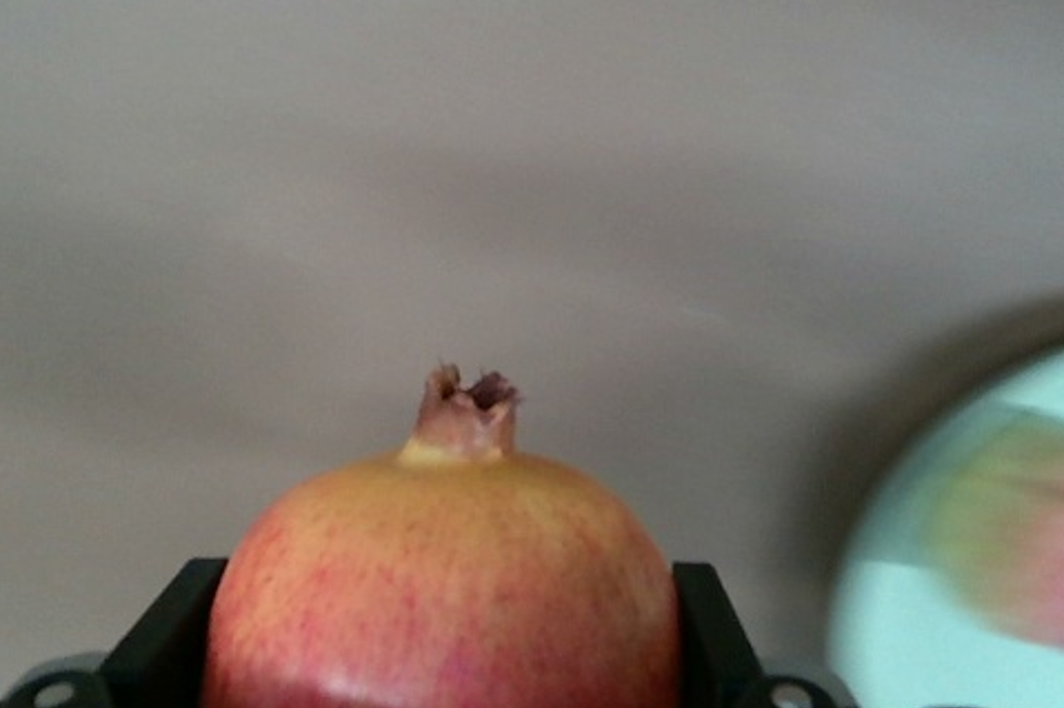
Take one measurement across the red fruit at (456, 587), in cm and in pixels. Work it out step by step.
Physical size ≈ 6.8 cm
Opposite edges: (221, 587), (671, 587)
Size in the image = 671 - 221 = 450 px
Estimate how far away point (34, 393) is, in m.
0.291
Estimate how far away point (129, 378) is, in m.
0.291
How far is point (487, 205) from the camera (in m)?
0.283
